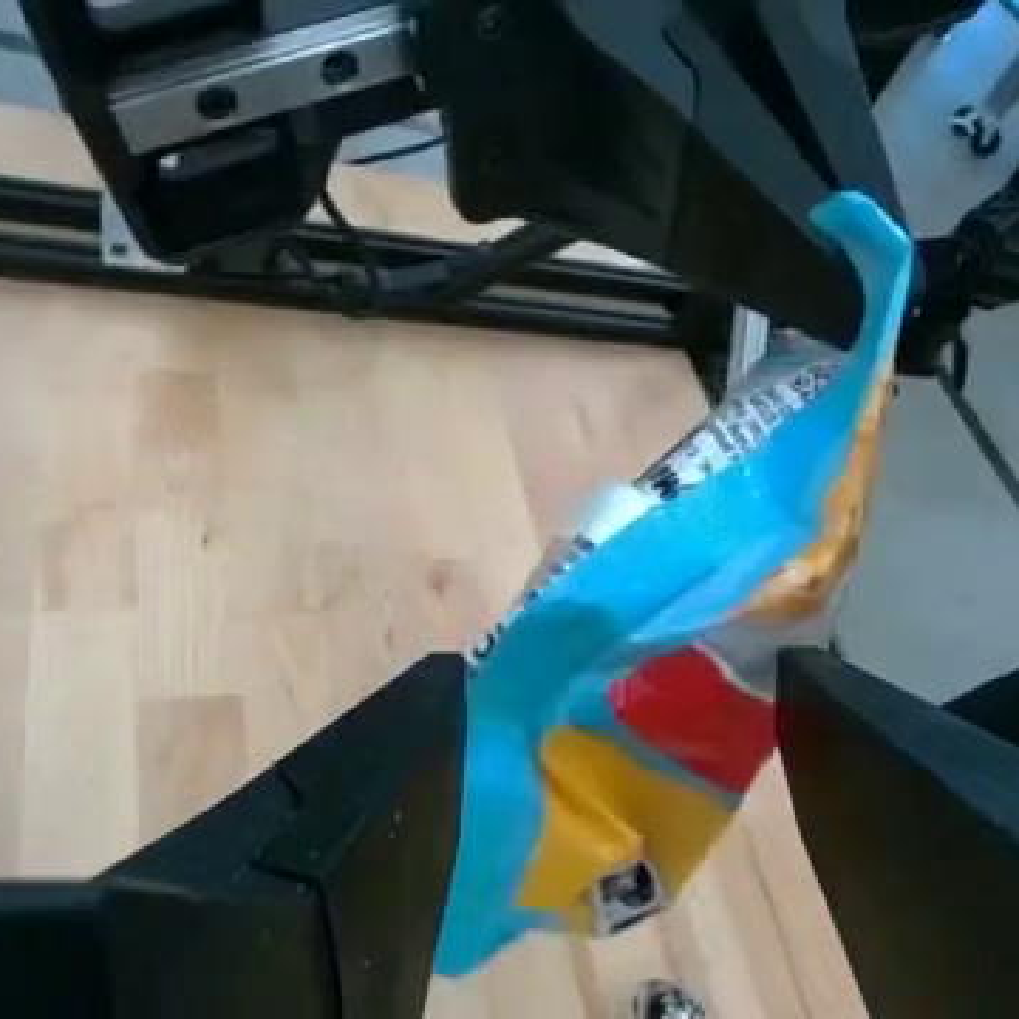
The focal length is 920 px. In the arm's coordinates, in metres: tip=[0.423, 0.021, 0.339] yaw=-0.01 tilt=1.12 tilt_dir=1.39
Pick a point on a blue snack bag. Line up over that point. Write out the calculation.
Blue snack bag: at (683, 638)
Where the gripper would land: (616, 679)
Offset right in the picture ≈ 0.004 m
Offset up in the picture ≈ 0.000 m
Picture right, in the arm's axes = (cos(yaw), sin(yaw)) = (cos(-0.01), sin(-0.01)) = (1.000, -0.010)
Picture up, in the arm's axes = (-sin(yaw), cos(yaw)) = (0.010, 1.000)
Move = offset right * picture right + offset up * picture up = 0.004 * (1.000, -0.010) + 0.000 * (0.010, 1.000) = (0.004, 0.000) m
Goal = tip + move = (0.423, 0.021) + (0.004, 0.000) = (0.427, 0.021) m
Distance to move = sqrt(0.004^2 + 0.000^2) = 0.004 m
Lined up before the move (within 0.02 m)? 0.004 < 0.02, so yes
